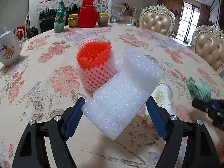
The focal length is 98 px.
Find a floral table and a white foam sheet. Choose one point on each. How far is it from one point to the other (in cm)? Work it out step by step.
Floral table: pixel (36, 79), depth ≈ 20.6 cm
White foam sheet: pixel (120, 95), depth ≈ 10.3 cm
Gap across the image ≈ 22.8 cm
Depth gap = 20.6 - 10.3 = 10.3 cm
Total distance = sqrt(gap across the image^2 + depth gap^2) = sqrt(22.8^2 + 10.3^2) = 25.0 cm
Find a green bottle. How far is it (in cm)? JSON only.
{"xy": [60, 19], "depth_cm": 51.8}
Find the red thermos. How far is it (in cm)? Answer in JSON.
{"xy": [88, 13], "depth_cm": 60.3}
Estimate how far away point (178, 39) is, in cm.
410.2
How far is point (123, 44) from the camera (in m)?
0.440
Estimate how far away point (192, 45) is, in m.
0.812
